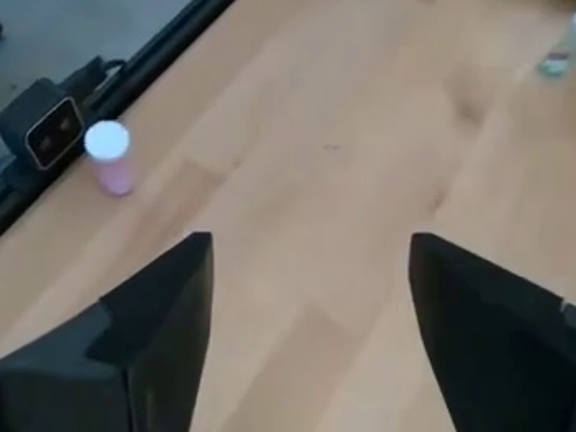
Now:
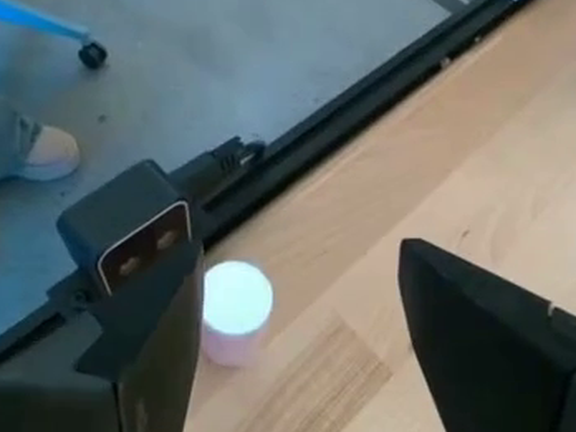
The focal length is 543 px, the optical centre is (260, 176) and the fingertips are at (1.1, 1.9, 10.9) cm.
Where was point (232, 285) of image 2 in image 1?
[105, 134]
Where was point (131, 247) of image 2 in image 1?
[43, 129]
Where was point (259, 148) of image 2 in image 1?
[120, 63]
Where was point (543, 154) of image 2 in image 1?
[316, 35]
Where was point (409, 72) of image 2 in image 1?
out of view
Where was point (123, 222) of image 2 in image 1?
[37, 116]
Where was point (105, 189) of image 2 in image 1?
[18, 100]
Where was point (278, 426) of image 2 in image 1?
[158, 222]
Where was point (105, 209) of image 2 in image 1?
[22, 110]
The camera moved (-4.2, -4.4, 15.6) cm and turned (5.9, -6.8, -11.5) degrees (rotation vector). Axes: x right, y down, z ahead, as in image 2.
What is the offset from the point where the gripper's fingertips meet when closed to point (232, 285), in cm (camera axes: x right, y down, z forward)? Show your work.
Same point in image 1: (105, 134)
Lens distortion: small
Corrected for the turn = (105, 134) rotated by (-5.9, 6.8, 11.5) degrees = (178, 167)
Parallax in y = 167 - 285 = -118 px
Pixels from centre = 167 - 176 = -9 px
Depth = (focal length * move down - pixels from centre * move ahead) / parallax = (543 * (-4.4) - (-9) * 15.6) / (-118) = (-2389.2 - (-140.4)) / (-118) = -2248.8 / (-118) = 19.1 cm
Right of the camera = (x - centre x) * depth / focal length = (232 - 260) * 19.1 / 543 = -1.0 cm
Down from the camera = (y - centre y) * depth / focal length = (285 - 176) * 19.1 / 543 = 3.8 cm
From the fingertips = (right, down, depth) - fingertips = (-1.0, 3.8, 19.1) - (1.1, 1.9, 10.9) = (-2.1, 1.9, 8.2) cm
Between the fingers? no
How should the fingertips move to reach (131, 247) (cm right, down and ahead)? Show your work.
Same point in image 1: (43, 129)
Lens distortion: small
Corrected for the turn = (43, 129) rotated by (-5.9, 6.8, 11.5) degrees = (123, 151)
Parallax in y = 151 - 247 = -96 px
Pixels from centre = 151 - 176 = -25 px
Depth = (focal length * move down - pixels from centre * move ahead) / parallax = (543 * (-4.4) - (-25) * 15.6) / (-96) = (-2389.2 - (-390)) / (-96) = -1999.2 / (-96) = 20.8 cm
Right of the camera = (x - centre x) * depth / focal length = (131 - 260) * 20.8 / 543 = -4.9 cm
Down from the camera = (y - centre y) * depth / focal length = (247 - 176) * 20.8 / 543 = 2.7 cm
From the fingertips = (right, down, depth) - fingertips = (-4.9, 2.7, 20.8) - (1.1, 1.9, 10.9) = (-6.0, 0.8, 9.9) cm
Between the fingers? no
